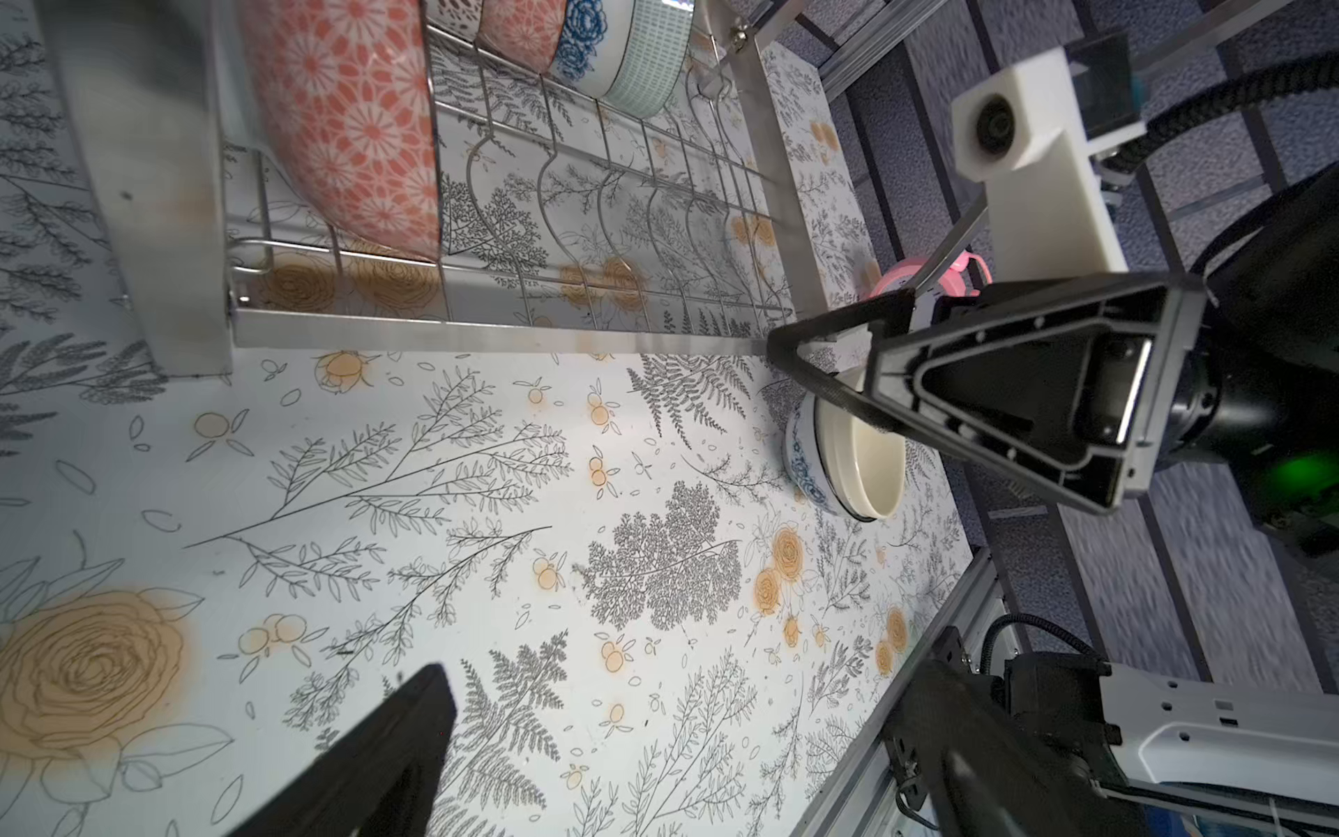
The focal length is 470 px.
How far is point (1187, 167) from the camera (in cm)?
51.7
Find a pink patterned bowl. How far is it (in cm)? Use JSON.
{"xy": [337, 59], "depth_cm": 12.4}
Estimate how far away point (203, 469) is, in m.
0.172
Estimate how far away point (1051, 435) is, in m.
0.149
